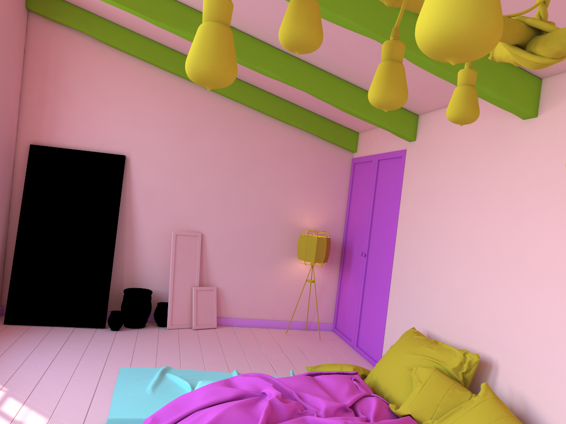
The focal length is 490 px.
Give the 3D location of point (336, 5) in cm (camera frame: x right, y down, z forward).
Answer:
(35, -139, 321)

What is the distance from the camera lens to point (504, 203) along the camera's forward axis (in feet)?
12.6

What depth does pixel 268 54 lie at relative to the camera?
4.96 metres

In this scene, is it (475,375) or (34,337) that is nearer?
(475,375)

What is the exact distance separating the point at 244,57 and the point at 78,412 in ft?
11.6

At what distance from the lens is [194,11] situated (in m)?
4.77

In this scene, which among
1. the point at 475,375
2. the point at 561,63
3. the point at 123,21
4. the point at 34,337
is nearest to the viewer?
the point at 561,63

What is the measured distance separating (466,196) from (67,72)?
16.6ft

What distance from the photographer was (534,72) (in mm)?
3530

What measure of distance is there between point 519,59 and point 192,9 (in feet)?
12.6

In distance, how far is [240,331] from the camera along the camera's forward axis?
6695mm

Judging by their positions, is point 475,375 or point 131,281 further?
point 131,281

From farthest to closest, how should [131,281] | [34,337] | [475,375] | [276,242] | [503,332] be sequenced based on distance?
1. [276,242]
2. [131,281]
3. [34,337]
4. [475,375]
5. [503,332]

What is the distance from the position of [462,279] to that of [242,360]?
2.60 metres

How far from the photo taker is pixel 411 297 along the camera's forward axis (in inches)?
202

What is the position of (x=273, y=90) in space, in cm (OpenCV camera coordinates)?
(-12, -170, 652)

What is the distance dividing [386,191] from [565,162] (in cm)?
278

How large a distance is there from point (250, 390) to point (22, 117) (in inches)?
185

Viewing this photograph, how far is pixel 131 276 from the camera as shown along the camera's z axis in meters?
6.58

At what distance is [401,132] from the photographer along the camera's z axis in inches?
210

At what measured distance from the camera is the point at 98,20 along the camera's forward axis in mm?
6181

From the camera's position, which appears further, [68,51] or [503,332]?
[68,51]

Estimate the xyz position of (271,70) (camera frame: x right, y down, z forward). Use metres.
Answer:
(-0.11, -1.49, 4.97)
